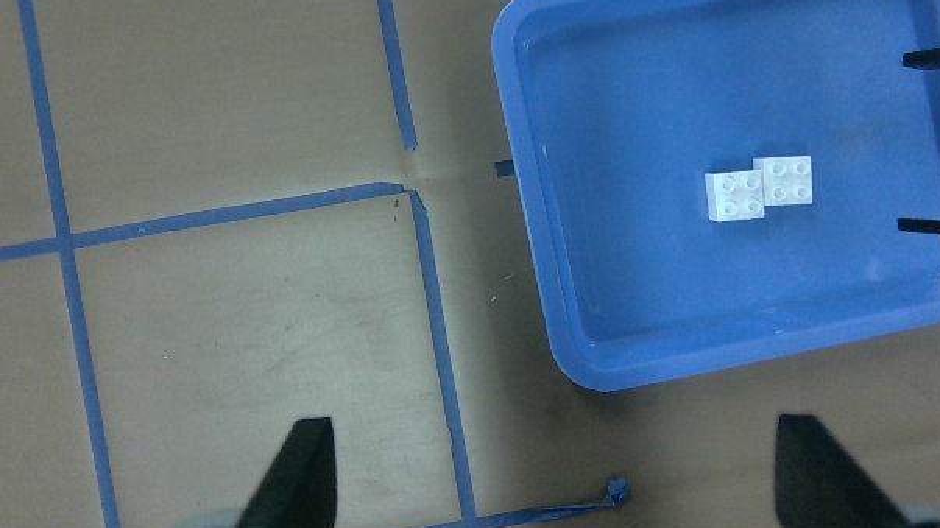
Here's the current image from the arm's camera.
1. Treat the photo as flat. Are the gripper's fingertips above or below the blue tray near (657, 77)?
below
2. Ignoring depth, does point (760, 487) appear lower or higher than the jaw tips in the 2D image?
lower
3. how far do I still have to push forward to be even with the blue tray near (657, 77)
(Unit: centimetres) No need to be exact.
approx. 35 centimetres
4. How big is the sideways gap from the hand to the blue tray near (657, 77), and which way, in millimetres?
94 millimetres right
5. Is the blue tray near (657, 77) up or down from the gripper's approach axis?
up
